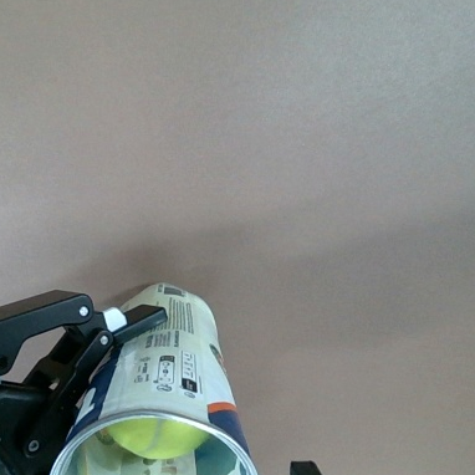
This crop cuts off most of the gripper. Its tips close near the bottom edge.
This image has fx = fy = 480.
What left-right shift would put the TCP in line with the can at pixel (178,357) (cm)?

Looks like 1.0 centimeters right.

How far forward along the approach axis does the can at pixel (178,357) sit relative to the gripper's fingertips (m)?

I'd say 0.082 meters.

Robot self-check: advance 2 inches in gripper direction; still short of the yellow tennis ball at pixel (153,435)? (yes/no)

Yes

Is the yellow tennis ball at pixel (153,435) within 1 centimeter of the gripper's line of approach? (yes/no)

No

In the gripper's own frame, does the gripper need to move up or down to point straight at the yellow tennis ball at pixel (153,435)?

Move down.

